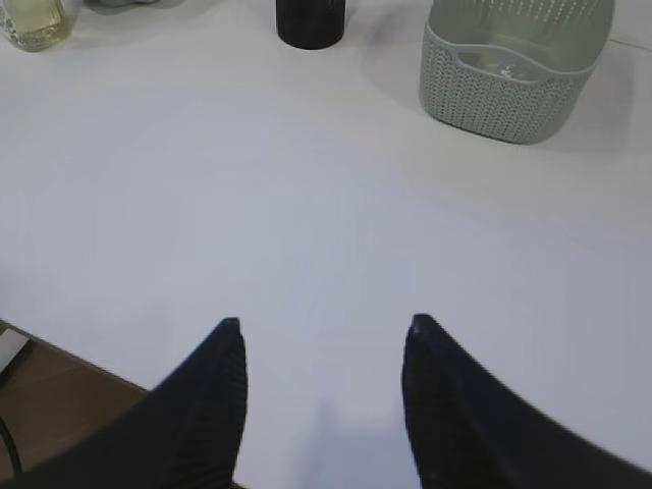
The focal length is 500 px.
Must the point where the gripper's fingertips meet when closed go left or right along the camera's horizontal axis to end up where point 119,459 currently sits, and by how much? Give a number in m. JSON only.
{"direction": "left", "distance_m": 0.026}

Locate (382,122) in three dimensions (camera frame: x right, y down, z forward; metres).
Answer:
(0.054, -0.101, 0.496)

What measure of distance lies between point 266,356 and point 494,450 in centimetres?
29.5

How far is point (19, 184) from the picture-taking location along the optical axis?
17.14 inches

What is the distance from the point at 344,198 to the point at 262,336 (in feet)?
0.473

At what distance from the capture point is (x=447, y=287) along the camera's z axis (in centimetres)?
38.5

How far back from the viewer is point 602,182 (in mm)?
455

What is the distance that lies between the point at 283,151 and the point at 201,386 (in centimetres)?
39.6

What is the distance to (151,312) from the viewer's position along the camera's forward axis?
14.38 inches

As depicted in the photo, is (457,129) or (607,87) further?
(607,87)

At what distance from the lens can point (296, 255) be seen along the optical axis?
0.400 m

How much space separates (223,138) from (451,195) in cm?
21.9

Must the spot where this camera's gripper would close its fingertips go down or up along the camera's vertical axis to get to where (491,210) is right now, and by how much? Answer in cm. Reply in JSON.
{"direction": "up", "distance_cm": 3.8}

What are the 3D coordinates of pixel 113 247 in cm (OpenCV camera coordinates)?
(-17.0, 1.8, 39.8)

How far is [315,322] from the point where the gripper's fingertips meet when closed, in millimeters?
248

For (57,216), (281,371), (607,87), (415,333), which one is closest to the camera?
(415,333)

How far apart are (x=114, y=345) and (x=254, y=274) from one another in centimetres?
10.8

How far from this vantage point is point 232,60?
55.1 centimetres

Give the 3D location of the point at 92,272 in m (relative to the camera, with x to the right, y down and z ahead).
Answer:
(-0.180, 0.037, 0.384)

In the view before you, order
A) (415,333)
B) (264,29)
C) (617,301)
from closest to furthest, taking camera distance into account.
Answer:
(415,333) → (617,301) → (264,29)

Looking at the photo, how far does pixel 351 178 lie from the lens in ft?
1.478

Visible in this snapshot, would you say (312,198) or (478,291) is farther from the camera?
(312,198)

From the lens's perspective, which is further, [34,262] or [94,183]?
[94,183]

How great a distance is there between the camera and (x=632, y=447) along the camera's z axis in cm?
31.8

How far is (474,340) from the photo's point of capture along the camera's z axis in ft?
1.180

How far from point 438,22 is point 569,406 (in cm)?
36.8

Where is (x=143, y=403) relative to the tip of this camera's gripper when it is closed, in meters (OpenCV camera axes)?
(-0.028, 0.003, -0.041)
